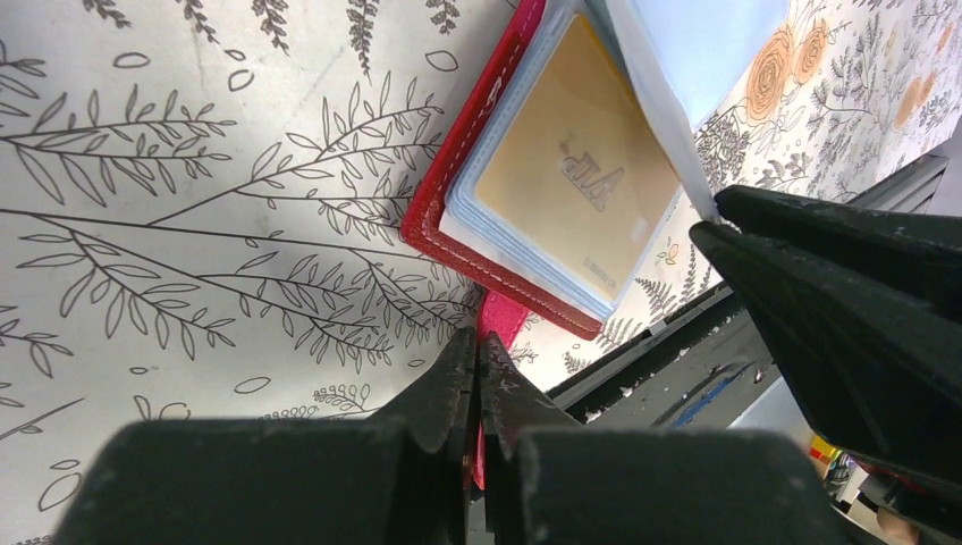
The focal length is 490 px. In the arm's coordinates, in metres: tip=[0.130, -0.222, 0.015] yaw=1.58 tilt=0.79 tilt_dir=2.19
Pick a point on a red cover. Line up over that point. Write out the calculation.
Red cover: pixel (422, 235)
Spot straight below the gripper: (461, 329)
Offset right in the image ≈ -0.017 m
Offset up in the image ≈ 0.037 m
Image right, in the arm's axes = (cos(yaw), sin(yaw)) = (cos(1.58), sin(1.58)) = (-0.009, 1.000)
Image up, in the arm's axes = (-sin(yaw), cos(yaw)) = (-1.000, -0.009)
Move = offset right × image right + offset up × image up = -0.017 × (-0.009, 1.000) + 0.037 × (-1.000, -0.009) = (-0.037, -0.017) m
Target = tip + move = (0.130, -0.222) + (-0.037, -0.017) = (0.093, -0.239) m
Length of the move = √((-0.037)² + (-0.017)²) = 0.041 m
Already lined up (within 0.02 m)? 0.041 ≥ 0.02, so no
